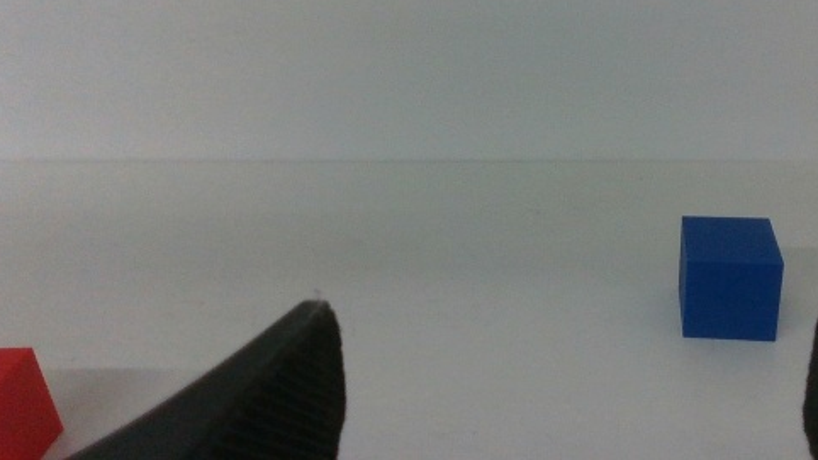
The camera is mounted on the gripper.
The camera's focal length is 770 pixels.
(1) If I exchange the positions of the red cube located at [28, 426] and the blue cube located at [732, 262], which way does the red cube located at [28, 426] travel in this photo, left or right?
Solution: right
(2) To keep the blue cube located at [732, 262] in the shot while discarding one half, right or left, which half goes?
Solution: left
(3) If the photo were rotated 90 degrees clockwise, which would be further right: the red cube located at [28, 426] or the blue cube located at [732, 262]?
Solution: the blue cube
